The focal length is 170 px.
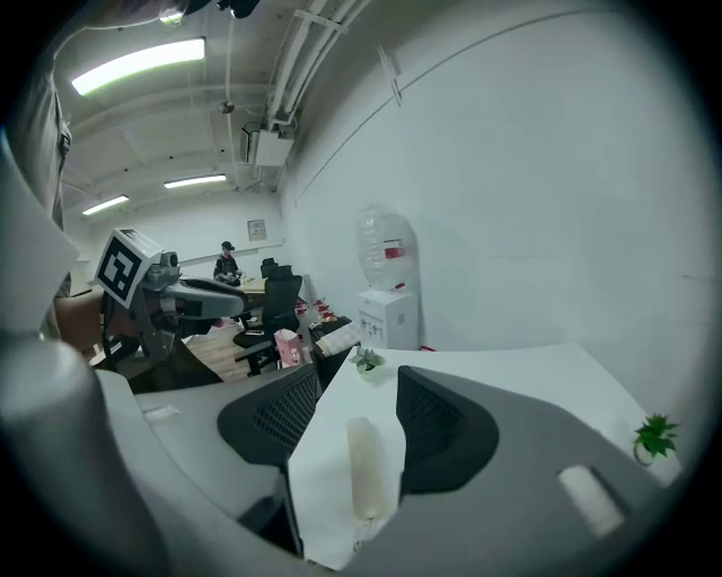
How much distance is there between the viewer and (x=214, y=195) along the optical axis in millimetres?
3262

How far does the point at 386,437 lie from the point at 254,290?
2450mm

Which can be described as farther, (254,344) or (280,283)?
(280,283)

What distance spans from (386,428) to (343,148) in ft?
6.202

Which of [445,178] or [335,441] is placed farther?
[445,178]

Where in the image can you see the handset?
[367, 467]

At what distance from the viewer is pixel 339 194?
61.94 inches

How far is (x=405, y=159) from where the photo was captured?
86.3 centimetres

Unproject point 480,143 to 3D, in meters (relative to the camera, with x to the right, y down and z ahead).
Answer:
(0.527, -0.607, 0.517)

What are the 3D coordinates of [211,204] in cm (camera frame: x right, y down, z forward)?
(-367.3, -198.4, 325.5)

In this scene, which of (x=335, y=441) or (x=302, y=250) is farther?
(x=302, y=250)

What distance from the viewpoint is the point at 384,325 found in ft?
3.010

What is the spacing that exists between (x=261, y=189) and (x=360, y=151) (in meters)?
4.065

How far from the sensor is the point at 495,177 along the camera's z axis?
1.706 ft

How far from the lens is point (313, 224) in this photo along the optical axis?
232.2cm

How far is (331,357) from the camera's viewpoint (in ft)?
3.734

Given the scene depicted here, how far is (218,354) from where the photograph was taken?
6.130 feet

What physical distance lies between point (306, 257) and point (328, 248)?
1.033 m
